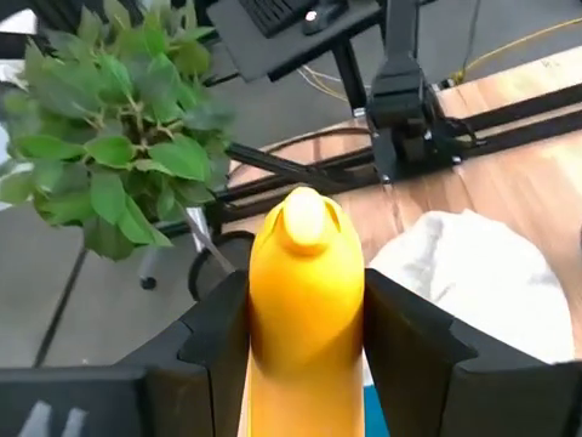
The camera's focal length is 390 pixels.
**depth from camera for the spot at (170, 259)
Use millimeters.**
approximately 1962 millimeters

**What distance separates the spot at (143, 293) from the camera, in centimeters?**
approximately 188.4 centimeters

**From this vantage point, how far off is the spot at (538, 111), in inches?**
approximately 24.9 inches

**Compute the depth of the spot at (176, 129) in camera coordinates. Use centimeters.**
approximately 29.8 centimeters

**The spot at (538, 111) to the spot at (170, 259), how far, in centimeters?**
approximately 170.5 centimeters

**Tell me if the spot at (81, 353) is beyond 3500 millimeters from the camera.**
no

